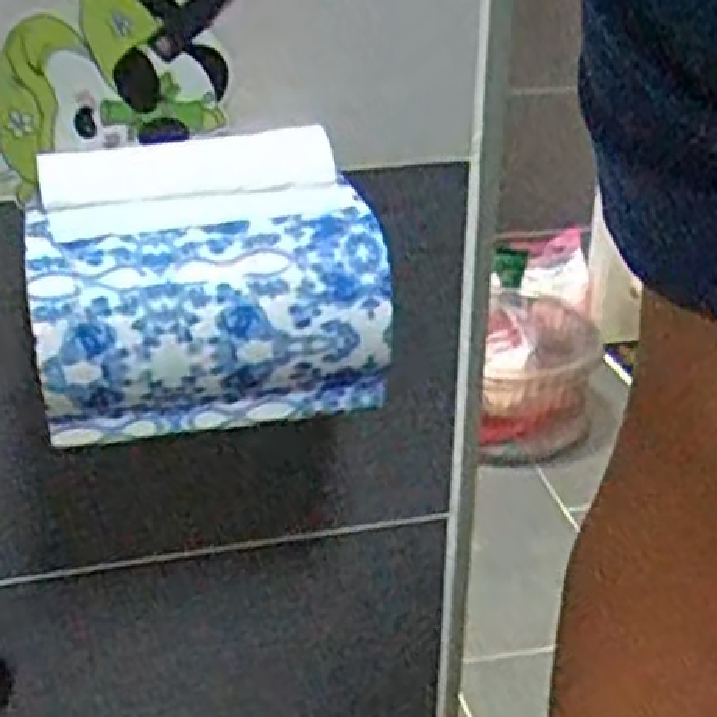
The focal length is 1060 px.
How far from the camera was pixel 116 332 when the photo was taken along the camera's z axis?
0.59m

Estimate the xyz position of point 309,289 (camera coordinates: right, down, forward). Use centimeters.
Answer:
(-2.9, -4.0, 61.8)

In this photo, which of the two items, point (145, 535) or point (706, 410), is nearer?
point (706, 410)

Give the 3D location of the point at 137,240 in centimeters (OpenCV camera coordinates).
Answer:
(-12.7, -6.8, 60.8)

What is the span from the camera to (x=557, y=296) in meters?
2.42

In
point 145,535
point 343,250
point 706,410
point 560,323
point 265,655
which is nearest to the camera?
point 706,410

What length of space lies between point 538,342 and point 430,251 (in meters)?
1.59

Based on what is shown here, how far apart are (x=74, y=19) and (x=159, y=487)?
360 mm

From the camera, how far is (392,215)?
73.9 centimetres

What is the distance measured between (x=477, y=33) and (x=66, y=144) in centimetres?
27.9

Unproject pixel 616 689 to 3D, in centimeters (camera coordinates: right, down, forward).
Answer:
(10.0, 12.9, 41.9)

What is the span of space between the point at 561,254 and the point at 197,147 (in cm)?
187.8

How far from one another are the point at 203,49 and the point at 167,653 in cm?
50.8

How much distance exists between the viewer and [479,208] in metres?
0.79

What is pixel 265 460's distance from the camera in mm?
851

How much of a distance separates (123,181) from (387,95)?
18.2 cm

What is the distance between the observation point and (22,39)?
62.1 cm

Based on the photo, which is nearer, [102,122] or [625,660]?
[625,660]

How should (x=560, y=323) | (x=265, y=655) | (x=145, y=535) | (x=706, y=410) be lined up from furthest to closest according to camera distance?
1. (x=560, y=323)
2. (x=265, y=655)
3. (x=145, y=535)
4. (x=706, y=410)

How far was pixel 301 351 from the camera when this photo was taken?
628 millimetres

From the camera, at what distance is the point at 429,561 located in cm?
91.3

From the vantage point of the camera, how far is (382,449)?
861 millimetres
